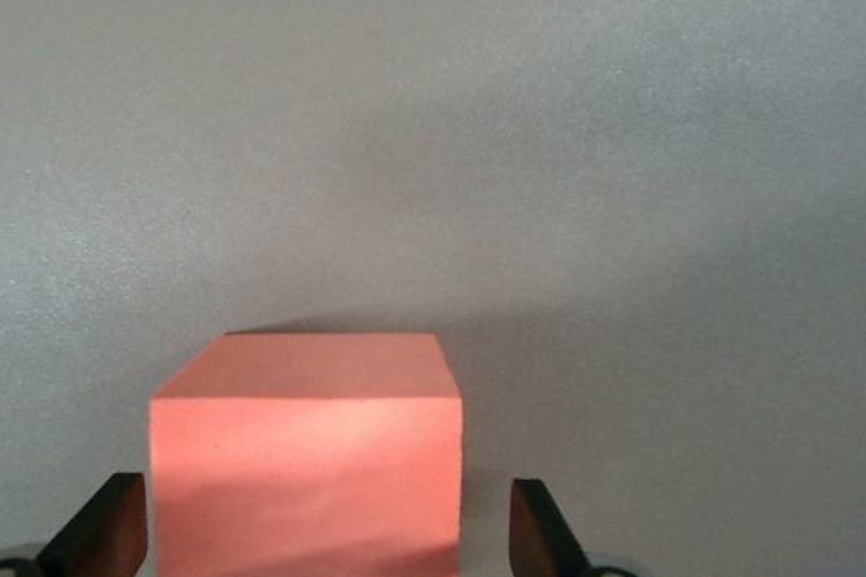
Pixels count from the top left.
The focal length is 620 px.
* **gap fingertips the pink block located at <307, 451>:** 51 mm
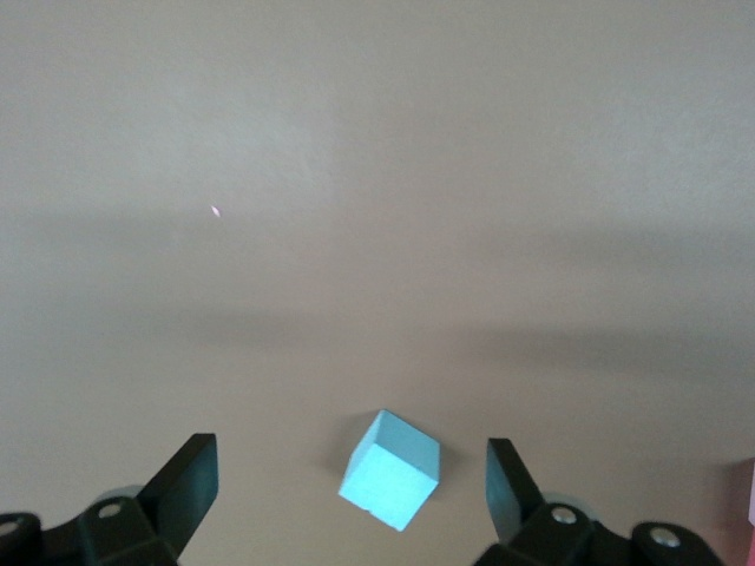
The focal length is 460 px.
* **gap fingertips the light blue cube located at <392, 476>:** 218 mm
